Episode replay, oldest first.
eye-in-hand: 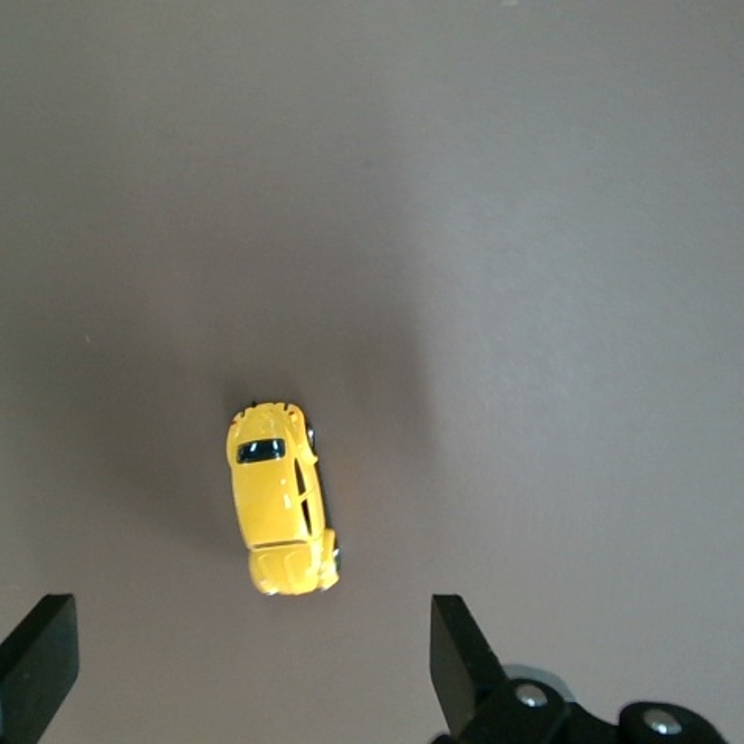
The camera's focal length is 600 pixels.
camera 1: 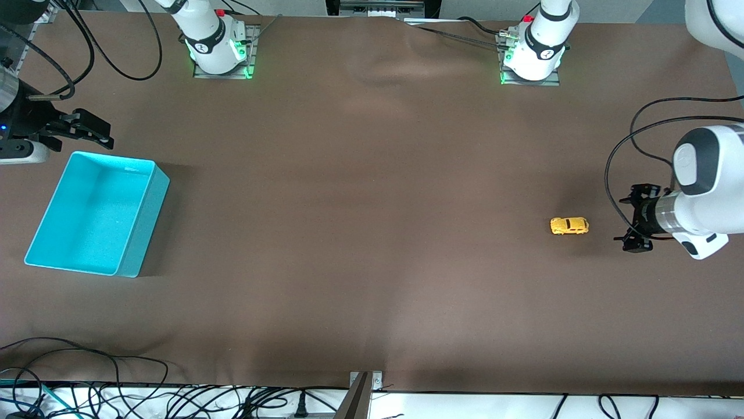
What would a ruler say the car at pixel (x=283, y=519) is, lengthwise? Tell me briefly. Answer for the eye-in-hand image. It comes to about 4.1 inches.
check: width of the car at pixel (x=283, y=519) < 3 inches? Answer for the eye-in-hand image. Yes.
